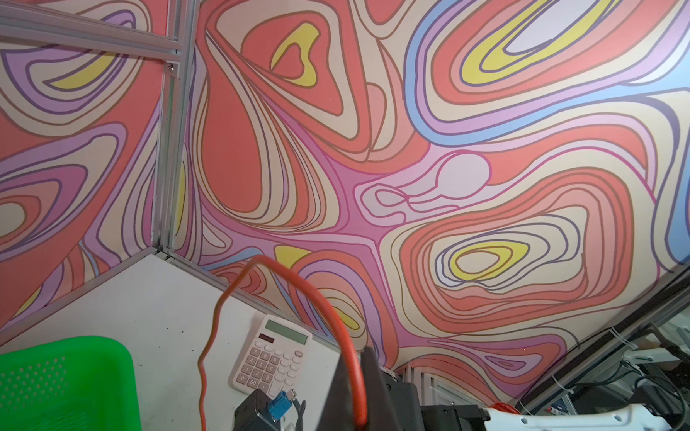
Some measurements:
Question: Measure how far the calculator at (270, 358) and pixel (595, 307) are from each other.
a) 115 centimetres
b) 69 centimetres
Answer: b

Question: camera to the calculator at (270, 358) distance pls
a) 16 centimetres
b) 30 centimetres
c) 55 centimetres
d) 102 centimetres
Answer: c

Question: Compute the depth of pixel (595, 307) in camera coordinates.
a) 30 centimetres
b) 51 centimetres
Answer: b

